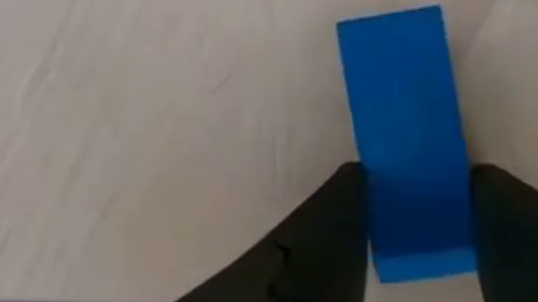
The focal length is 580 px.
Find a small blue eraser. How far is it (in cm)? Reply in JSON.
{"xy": [393, 43], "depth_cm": 9.9}
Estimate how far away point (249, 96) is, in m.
0.103
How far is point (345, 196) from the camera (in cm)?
8.6
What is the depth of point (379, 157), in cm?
10.2
